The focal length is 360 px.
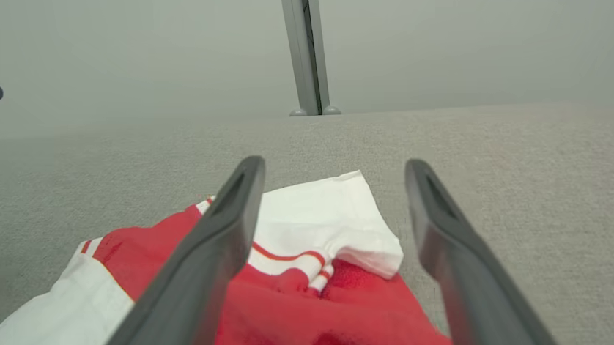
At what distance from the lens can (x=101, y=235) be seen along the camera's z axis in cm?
28.9

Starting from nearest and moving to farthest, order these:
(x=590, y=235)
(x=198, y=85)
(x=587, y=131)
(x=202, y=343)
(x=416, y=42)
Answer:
(x=202, y=343), (x=590, y=235), (x=587, y=131), (x=416, y=42), (x=198, y=85)

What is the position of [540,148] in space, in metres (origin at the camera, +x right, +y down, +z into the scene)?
(0.210, -0.021, 0.303)

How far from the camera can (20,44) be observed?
76.3 cm

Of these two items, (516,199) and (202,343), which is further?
(516,199)

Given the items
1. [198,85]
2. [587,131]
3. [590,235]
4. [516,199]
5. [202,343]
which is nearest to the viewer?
[202,343]

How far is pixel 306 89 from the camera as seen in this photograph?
719 mm

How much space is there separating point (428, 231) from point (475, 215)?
0.187 meters

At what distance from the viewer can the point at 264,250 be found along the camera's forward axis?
22.6 centimetres

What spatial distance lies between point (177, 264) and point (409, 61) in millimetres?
654

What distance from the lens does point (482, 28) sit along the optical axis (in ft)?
1.938

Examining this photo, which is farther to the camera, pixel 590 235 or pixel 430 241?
pixel 590 235

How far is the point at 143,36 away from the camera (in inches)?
27.85

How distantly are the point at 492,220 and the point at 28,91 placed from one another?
3.195ft

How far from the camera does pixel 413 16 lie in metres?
0.603

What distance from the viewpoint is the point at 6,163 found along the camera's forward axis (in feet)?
1.444

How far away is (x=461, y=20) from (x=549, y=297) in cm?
54.1

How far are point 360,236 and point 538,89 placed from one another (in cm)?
62.6

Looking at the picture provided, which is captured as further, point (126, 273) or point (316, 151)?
point (316, 151)

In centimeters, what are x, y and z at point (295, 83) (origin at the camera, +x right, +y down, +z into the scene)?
(-2.2, -17.9, 71.1)

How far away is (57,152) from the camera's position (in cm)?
44.7

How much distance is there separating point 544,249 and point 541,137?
15.1 cm

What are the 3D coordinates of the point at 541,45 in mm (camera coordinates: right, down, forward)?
(417, -225, 586)
